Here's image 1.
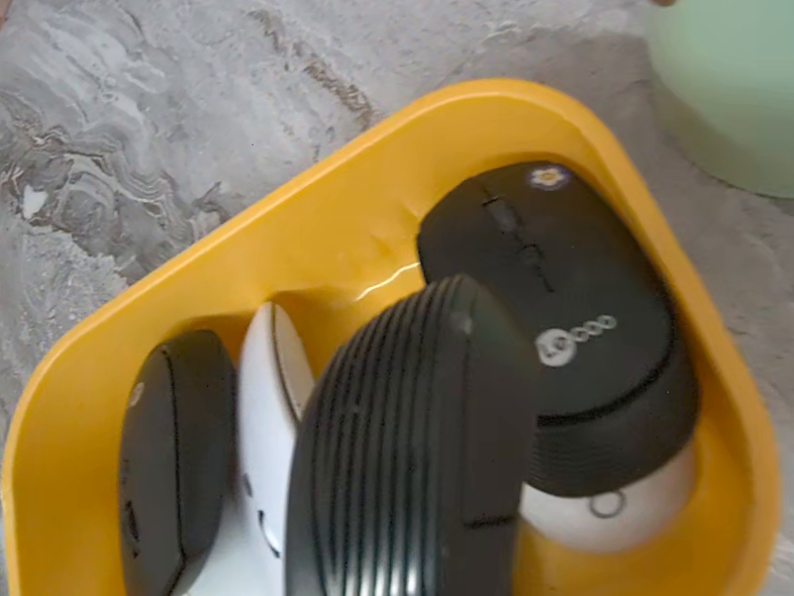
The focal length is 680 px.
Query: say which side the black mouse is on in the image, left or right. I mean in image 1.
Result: Left
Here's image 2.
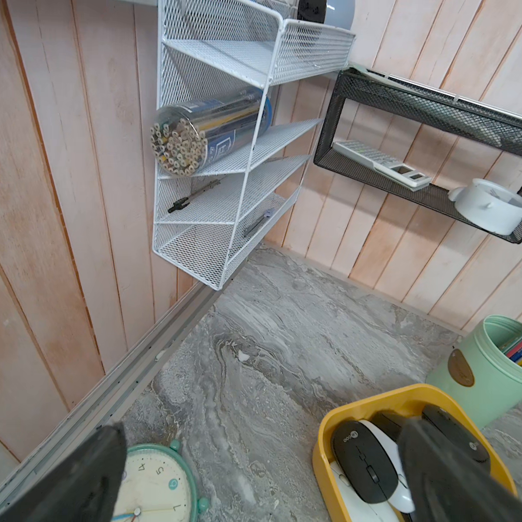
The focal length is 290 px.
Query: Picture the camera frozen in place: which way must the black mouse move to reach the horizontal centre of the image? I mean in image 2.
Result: Left
